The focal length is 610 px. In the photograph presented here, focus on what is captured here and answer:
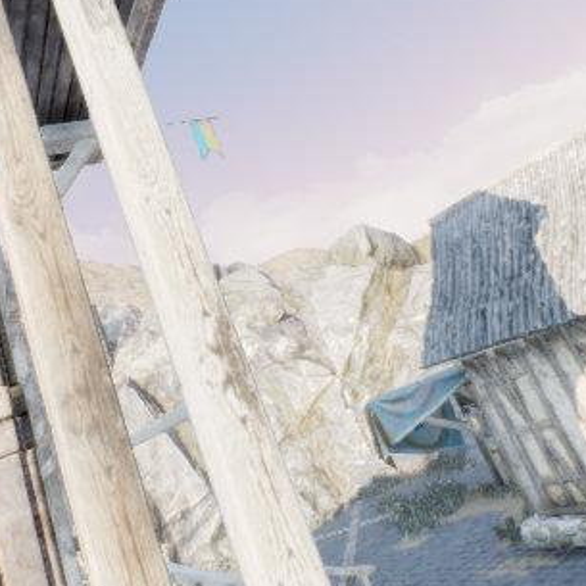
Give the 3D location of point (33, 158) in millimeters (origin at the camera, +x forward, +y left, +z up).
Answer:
(2645, 1205, 623)

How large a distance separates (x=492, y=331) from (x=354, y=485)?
45.5 feet

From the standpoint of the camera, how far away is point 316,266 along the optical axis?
1689 inches

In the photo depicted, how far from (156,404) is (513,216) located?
31079 millimetres

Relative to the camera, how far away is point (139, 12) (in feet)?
15.2

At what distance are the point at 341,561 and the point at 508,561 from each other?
4.97m

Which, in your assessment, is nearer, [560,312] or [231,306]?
[560,312]

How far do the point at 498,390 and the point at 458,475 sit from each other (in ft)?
31.5

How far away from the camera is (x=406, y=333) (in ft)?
116

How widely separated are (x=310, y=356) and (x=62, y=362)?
34.4 meters

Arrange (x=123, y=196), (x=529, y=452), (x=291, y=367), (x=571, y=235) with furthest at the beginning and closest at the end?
(x=291, y=367) → (x=529, y=452) → (x=571, y=235) → (x=123, y=196)

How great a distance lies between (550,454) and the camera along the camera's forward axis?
12.2m

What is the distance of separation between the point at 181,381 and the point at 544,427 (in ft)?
34.8

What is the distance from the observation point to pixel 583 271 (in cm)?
1109

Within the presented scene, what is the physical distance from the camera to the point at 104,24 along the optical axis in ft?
10.0

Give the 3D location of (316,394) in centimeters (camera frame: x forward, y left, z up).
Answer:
(3516, -94, -524)

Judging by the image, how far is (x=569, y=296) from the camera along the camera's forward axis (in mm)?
10980

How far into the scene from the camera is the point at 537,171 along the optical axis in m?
12.9

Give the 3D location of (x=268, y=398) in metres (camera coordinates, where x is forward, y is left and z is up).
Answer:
(36.45, 1.71, -5.74)

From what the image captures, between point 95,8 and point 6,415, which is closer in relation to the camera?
point 6,415

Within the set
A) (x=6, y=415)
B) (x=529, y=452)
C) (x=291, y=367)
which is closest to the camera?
(x=6, y=415)

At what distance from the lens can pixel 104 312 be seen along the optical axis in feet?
150
